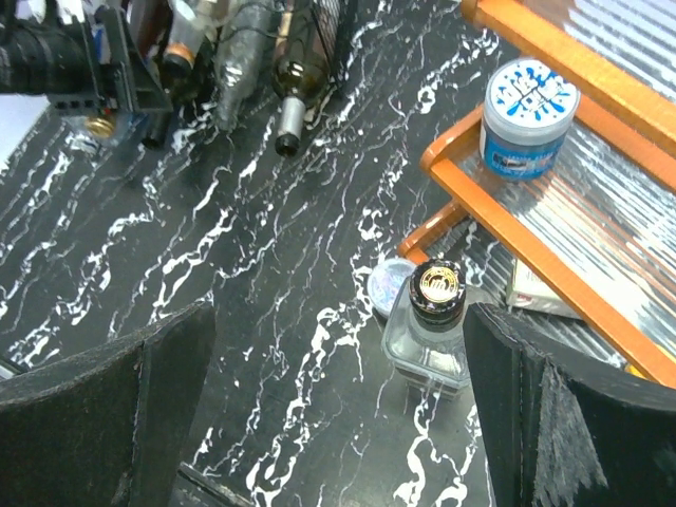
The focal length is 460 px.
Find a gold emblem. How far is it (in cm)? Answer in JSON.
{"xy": [439, 284], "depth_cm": 22.6}
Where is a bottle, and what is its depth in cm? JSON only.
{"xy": [302, 55], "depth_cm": 56.9}
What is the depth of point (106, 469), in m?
0.084
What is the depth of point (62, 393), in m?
0.073
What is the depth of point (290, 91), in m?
0.568
